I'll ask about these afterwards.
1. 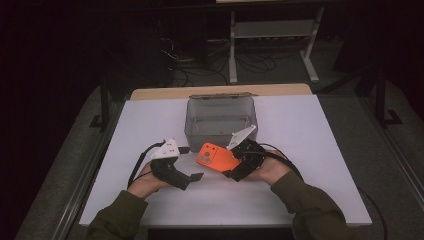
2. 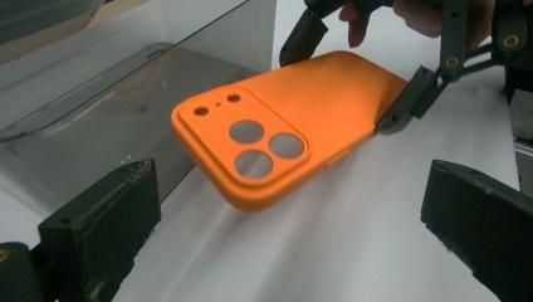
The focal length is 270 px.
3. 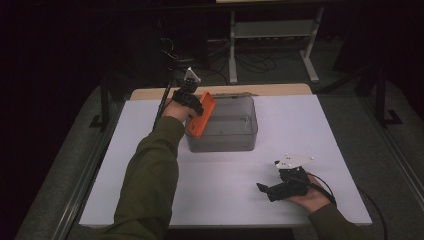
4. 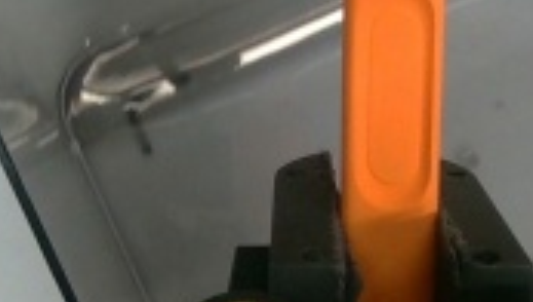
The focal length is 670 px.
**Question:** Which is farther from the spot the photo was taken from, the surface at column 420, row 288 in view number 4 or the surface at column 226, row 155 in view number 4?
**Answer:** surface at column 226, row 155 in view number 4

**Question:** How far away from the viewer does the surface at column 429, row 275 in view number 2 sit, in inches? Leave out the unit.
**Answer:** 6.7

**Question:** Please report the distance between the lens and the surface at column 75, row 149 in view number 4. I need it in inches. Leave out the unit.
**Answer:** 8.3

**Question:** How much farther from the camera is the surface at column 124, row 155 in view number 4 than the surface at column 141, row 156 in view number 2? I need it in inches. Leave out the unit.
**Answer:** 2.1

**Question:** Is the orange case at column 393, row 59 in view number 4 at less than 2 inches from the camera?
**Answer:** No

